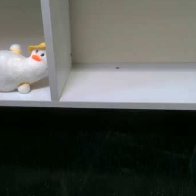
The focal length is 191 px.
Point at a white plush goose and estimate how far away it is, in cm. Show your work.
Location: (14, 69)
Edges: (3, 50), (5, 91)
Size in pixels = sqrt((5 - 3)^2 + (91 - 50)^2) = 41 px
Actual size ≈ 7.4 cm
Distance from the camera = focal length * actual size / size in pixels = 191 * 7.4 / 41 = 34.5 cm
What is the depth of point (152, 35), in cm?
45.1
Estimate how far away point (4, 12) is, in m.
0.431
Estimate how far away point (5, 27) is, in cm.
44.5
